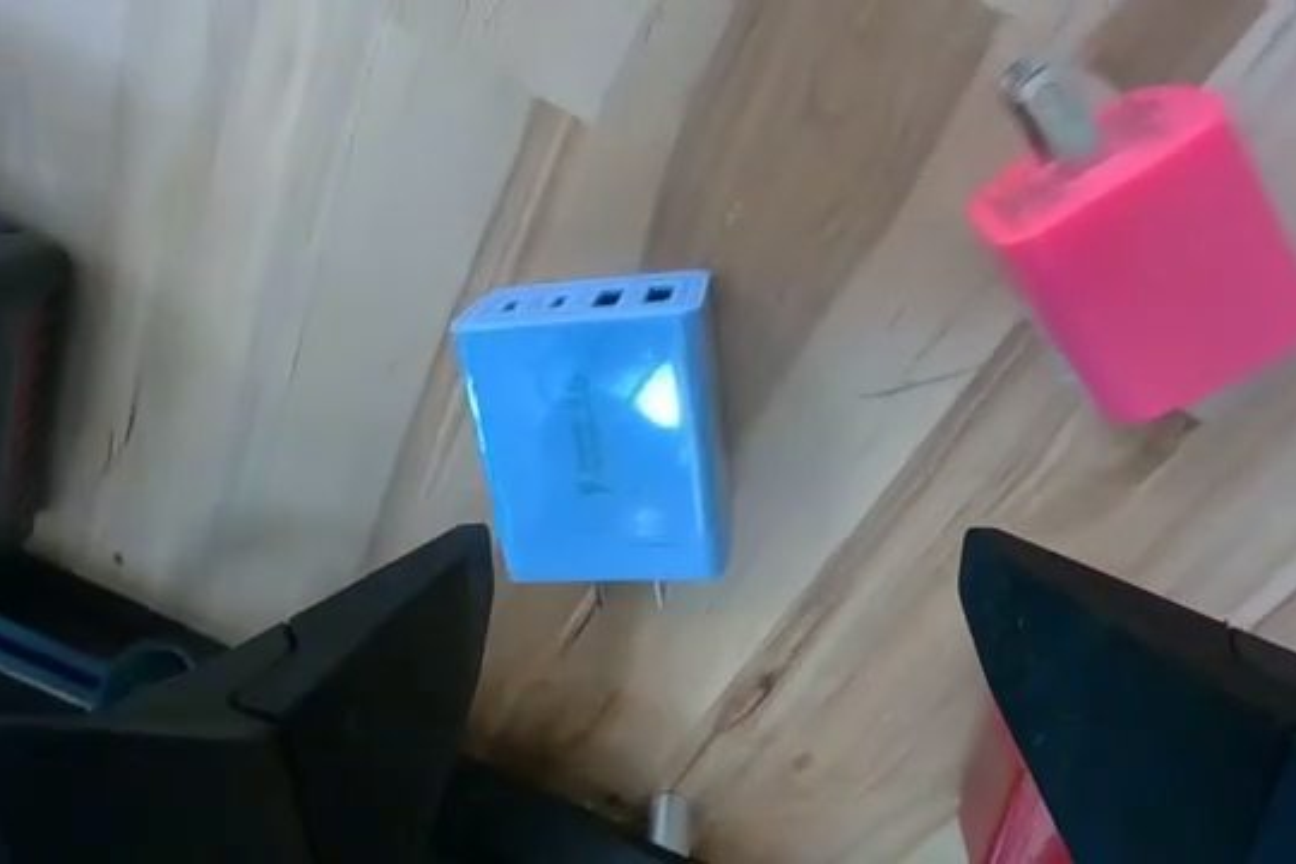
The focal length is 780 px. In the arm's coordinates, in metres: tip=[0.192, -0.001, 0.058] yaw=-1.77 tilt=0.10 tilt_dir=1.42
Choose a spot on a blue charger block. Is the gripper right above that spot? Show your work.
Blue charger block: pixel (586, 351)
Spot straight below the gripper: (727, 460)
Gap right in the picture ≈ -0.025 m
Gap up in the picture ≈ 0.023 m
Picture right, in the arm's axes = (cos(yaw), sin(yaw)) = (cos(-1.77), sin(-1.77)) = (-0.198, -0.980)
Picture up, in the arm's axes = (-sin(yaw), cos(yaw)) = (0.980, -0.198)
Move = gap right · picture right + gap up · picture up = -0.025 · (-0.198, -0.980) + 0.023 · (0.980, -0.198) = (0.027, 0.020) m
Goal = tip + move = (0.192, -0.001) + (0.027, 0.020) = (0.219, 0.019) m
Length of the move = √(0.027² + 0.020²) = 0.034 m
Lined up (within 0.02 m)? 0.034 ≥ 0.02, so no
